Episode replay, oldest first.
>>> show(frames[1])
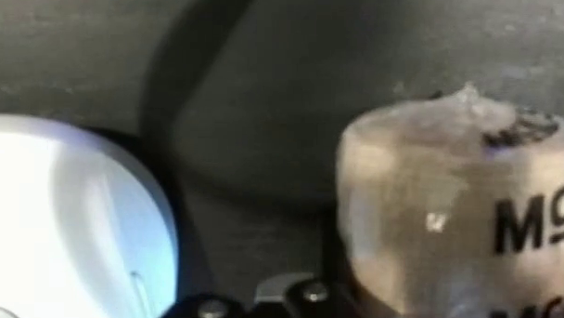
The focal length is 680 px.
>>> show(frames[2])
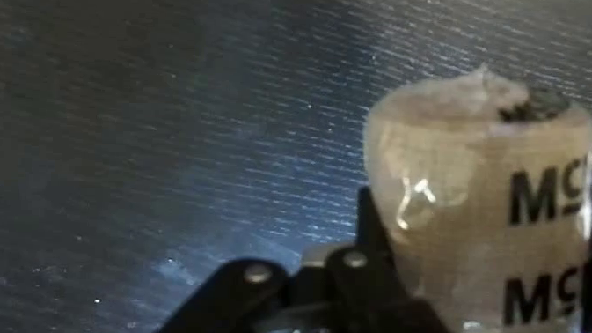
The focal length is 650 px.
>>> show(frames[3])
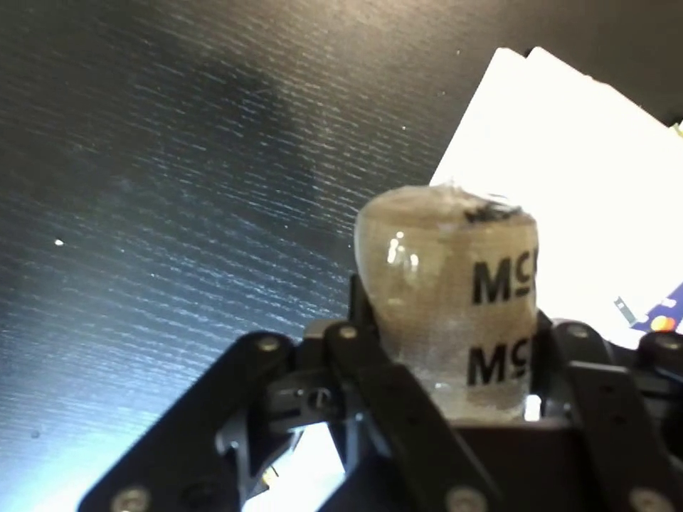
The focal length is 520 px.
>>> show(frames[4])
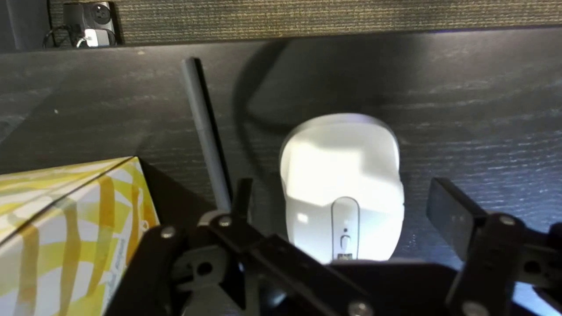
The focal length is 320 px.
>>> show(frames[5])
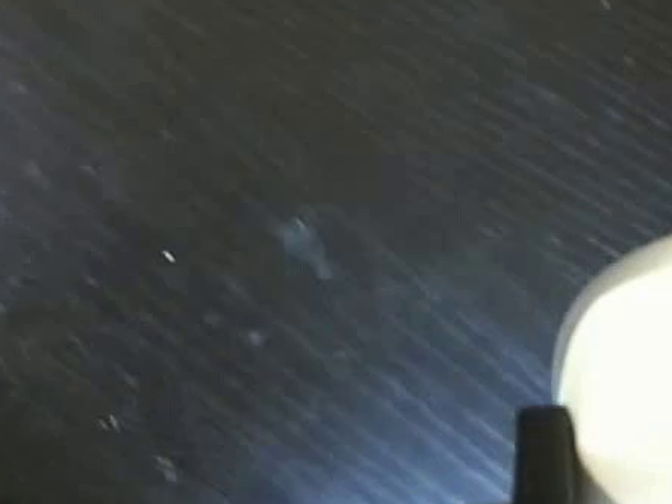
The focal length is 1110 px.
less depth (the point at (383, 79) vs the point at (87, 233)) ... The point at (383, 79).
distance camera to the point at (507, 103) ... 0.272m.
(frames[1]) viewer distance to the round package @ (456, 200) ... 0.120m.
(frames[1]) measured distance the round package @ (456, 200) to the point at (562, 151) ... 0.023m.
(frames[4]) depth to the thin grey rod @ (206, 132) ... 0.172m.
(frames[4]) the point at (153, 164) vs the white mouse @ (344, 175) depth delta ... 0.038m.
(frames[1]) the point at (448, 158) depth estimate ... 0.121m.
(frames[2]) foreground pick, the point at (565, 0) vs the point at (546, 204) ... The point at (546, 204).
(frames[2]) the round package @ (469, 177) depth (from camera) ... 0.127m.
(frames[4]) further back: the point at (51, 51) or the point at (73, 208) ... The point at (51, 51).
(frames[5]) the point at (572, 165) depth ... 0.271m.
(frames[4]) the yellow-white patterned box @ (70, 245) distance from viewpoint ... 0.125m.
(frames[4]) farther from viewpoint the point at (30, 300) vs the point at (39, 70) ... The point at (39, 70).
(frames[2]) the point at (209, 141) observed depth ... 0.282m.
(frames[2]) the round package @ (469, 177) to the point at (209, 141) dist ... 0.171m.
